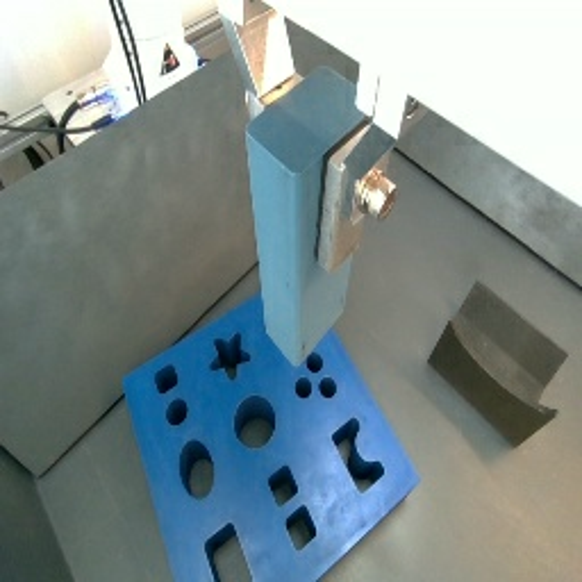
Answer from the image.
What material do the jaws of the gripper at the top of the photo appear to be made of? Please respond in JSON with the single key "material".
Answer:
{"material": "metal"}
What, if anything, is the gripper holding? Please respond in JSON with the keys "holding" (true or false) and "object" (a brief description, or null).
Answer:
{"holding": true, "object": "long blue-grey rectangular block"}
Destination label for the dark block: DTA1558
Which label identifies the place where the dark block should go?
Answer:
DTA1558
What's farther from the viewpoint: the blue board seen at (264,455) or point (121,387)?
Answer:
point (121,387)
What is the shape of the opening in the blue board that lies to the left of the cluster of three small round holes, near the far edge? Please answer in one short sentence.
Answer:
The opening is shaped like a star.
